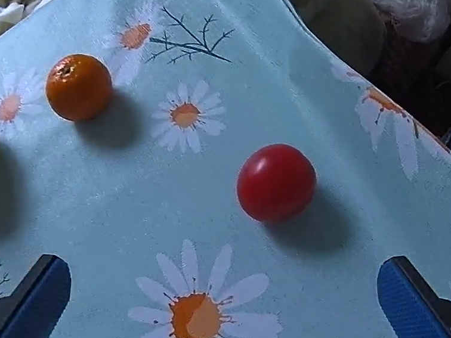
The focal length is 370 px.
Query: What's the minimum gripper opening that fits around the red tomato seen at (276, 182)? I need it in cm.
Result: 3.3
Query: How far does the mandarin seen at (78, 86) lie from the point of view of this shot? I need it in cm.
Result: 17.7
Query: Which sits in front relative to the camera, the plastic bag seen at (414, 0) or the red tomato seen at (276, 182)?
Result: red tomato
